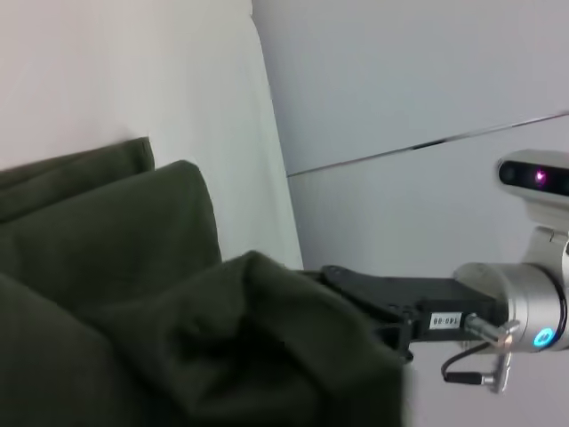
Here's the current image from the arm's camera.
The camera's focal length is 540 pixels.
Operator: Estimate the distance that separates the surface at (363, 153) and the surface at (64, 233). Use inches. Reply in plain English.
Robot: The direct distance between the surface at (363, 153) and the surface at (64, 233) works out to 19.2 in.
Operator: Does the gap between the lens and the surface at (349, 47) exceed 20 in?
Robot: Yes
Operator: How far would I have to move to get from the surface at (338, 106) to the surface at (32, 37) in a straight line (inches)? Reply in plain English.
Robot: The distance separating the surface at (338, 106) and the surface at (32, 37) is roughly 18.4 in.
Operator: What's the depth to the surface at (64, 233) (inches)? Reply in plain English.
Robot: The camera's distance to the surface at (64, 233) comes out to 9.3 in.
Operator: what is distance of the surface at (255, 243) to the camera
Use inches. Reply in plain English.
Robot: The surface at (255, 243) has a depth from the camera of 19.9 in.
